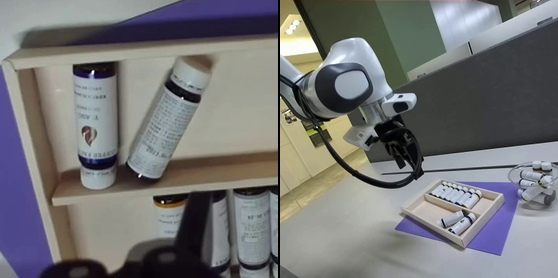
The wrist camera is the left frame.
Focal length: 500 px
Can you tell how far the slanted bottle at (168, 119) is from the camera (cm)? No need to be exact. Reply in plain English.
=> Measured from the camera, the slanted bottle at (168, 119) is 30 cm away.
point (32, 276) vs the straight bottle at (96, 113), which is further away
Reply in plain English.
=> Between the straight bottle at (96, 113) and point (32, 276), the one that lies farther from the camera is point (32, 276).
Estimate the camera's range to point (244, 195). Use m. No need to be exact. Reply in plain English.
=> Measured from the camera, point (244, 195) is 0.32 m away.
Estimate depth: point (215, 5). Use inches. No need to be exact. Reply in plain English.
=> From the viewpoint of this photo, point (215, 5) is 12 in away.
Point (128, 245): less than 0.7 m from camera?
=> Yep.
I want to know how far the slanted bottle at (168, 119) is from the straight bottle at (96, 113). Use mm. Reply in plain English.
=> From the slanted bottle at (168, 119) to the straight bottle at (96, 113) it is 41 mm.
